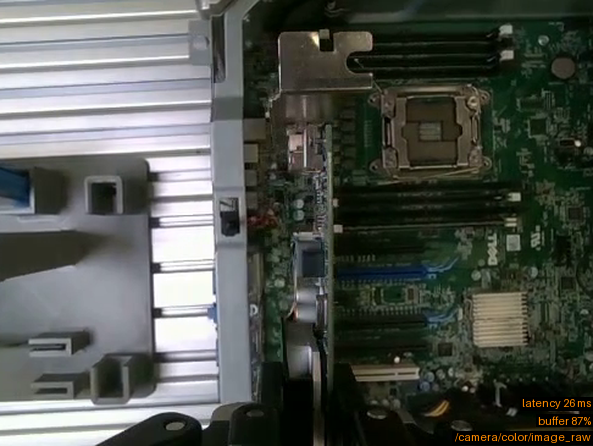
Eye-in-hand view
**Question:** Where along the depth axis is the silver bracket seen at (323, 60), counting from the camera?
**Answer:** Roughly 14.9cm

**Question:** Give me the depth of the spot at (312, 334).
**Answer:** Roughly 16.3cm

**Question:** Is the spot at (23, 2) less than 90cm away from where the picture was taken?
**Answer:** Yes

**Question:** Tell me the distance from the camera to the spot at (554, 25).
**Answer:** Roughly 41.3cm

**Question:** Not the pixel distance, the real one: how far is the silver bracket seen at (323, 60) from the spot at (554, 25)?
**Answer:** Roughly 35.4cm

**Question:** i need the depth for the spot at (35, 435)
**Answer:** Roughly 40.7cm

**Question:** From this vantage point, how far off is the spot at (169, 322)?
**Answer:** Roughly 41.4cm

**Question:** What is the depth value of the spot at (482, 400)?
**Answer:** Roughly 40.6cm

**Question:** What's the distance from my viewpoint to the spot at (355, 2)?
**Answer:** Roughly 37.3cm

